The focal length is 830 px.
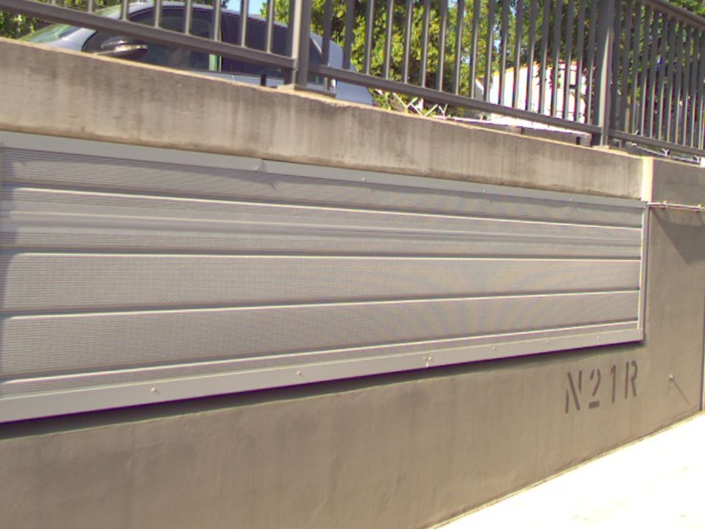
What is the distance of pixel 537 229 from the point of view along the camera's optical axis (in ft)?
13.4

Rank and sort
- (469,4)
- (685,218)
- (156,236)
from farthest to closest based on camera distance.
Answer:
(685,218), (469,4), (156,236)

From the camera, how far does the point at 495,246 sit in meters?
3.85

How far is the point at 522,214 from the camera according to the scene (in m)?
3.99

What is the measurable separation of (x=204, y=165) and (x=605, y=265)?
2.72 m

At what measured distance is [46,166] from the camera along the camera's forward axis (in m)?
2.22

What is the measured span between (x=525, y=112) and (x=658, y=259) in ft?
4.37

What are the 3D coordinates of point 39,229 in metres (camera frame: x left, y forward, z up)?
(0.87, 2.21, 0.09)

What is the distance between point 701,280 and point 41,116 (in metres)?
4.49

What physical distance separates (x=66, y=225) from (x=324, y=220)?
1.02m

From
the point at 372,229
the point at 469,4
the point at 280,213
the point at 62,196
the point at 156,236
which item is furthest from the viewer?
the point at 469,4

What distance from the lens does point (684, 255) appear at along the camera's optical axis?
5.30 metres

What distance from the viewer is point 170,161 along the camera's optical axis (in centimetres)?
250

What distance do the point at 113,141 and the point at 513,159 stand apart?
2.19 metres

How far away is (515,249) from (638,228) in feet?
4.04

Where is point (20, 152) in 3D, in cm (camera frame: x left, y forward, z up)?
(91, 215, 29)

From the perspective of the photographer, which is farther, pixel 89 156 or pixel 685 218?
pixel 685 218

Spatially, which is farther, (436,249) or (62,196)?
(436,249)

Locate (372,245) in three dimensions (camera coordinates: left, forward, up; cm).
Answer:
(-7, 321, 7)

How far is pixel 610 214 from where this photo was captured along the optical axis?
4.62 metres

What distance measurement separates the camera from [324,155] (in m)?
3.08

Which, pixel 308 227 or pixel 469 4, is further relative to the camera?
pixel 469 4

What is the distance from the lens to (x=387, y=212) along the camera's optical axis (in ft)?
10.7
